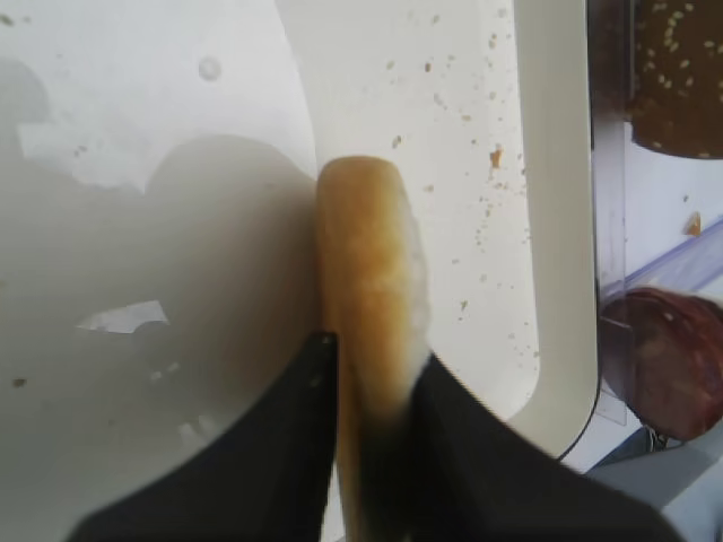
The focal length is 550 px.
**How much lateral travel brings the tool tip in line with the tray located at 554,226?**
My estimate is 7.6 cm to the right.

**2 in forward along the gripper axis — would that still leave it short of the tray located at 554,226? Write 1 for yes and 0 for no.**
1

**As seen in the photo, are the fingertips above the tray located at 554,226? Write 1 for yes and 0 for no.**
0.

